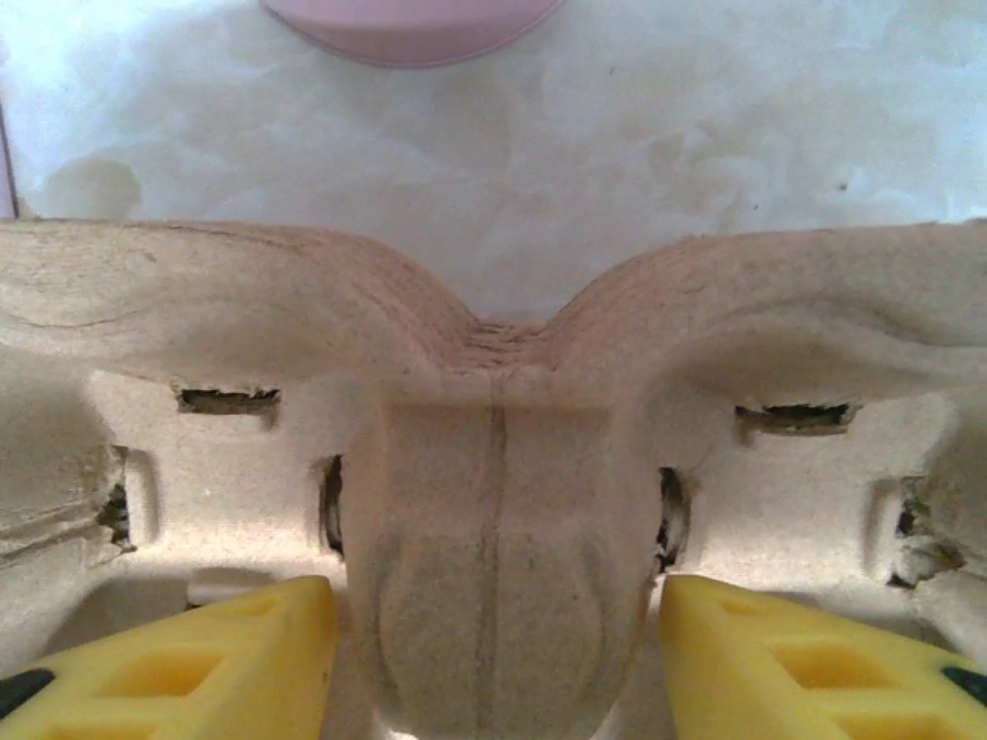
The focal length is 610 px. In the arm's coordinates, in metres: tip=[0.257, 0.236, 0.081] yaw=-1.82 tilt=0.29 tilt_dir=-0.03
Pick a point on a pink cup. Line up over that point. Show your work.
Pink cup: pixel (375, 31)
Going straight down, the gripper lands at: (497, 605)
Error right in the picture ≈ -0.031 m
Error up in the picture ≈ 0.106 m
Picture right, in the arm's axes = (cos(yaw), sin(yaw)) = (cos(-1.82), sin(-1.82)) = (-0.247, -0.969)
Picture up, in the arm's axes = (-sin(yaw), cos(yaw)) = (0.969, -0.247)
Move = error right × picture right + error up × picture up = -0.031 × (-0.247, -0.969) + 0.106 × (0.969, -0.247) = (0.110, 0.004) m
New position = tip + move = (0.257, 0.236) + (0.110, 0.004) = (0.367, 0.240) m
Distance to move = √(0.110² + 0.004²) = 0.110 m
Lined up already (within 0.02 m)? 0.110 ≥ 0.02, so no
